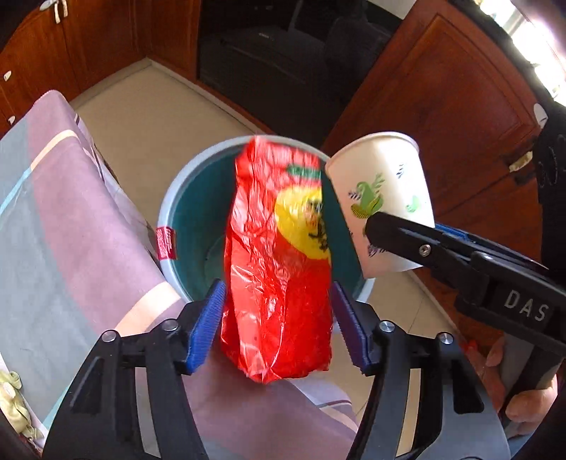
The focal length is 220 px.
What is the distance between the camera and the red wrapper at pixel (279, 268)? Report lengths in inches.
about 5.0 inches

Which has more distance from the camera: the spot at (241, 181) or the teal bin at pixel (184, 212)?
the teal bin at pixel (184, 212)

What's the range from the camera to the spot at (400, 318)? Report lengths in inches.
about 27.1 inches

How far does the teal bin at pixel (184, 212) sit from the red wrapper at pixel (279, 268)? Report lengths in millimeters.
about 147 millimeters

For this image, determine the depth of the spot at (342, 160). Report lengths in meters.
about 0.124 meters

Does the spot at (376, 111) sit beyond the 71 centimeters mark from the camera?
no

